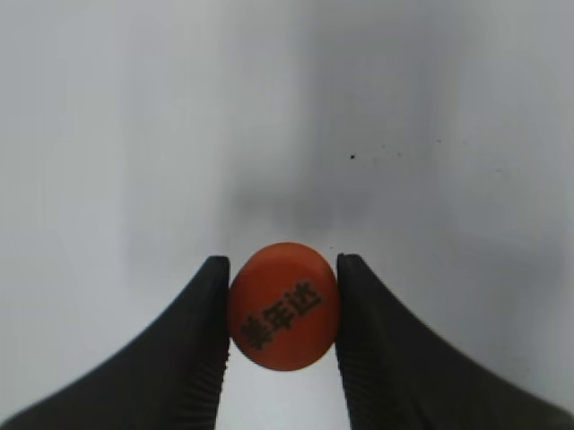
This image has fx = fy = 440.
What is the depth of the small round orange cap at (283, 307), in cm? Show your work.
Actual span ≈ 3.0 cm
Endpoints: (283, 243), (283, 370)
Apparent span = 370 − 243 = 127 px
Distance = focal length × actual span ÷ apparent span = 440 × 3.0 ÷ 127 = 10.4 cm
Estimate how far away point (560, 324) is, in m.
0.139
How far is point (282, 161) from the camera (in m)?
0.142
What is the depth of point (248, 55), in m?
0.140
